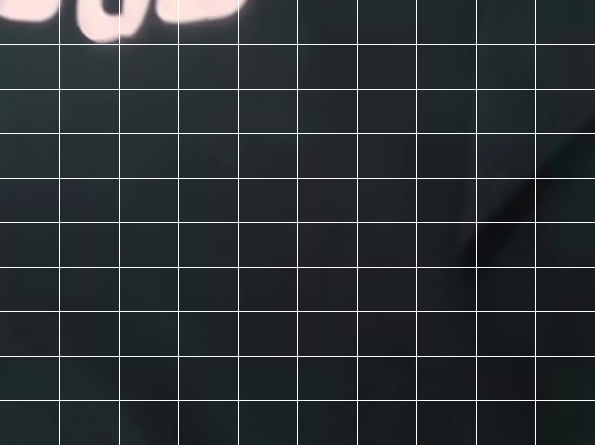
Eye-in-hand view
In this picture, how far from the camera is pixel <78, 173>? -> About 32.4 cm from the camera.
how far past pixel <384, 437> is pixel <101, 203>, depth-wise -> By about 7.4 cm.
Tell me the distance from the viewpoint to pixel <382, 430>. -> It's roughly 24.2 cm from the lens.
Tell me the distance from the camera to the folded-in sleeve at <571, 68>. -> Roughly 23.2 cm.
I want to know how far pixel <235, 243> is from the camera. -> 28.1 cm from the camera.
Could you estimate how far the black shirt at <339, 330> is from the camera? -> 25.5 cm.
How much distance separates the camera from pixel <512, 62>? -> I'd say 24.1 cm.
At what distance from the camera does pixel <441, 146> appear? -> 24.9 cm from the camera.
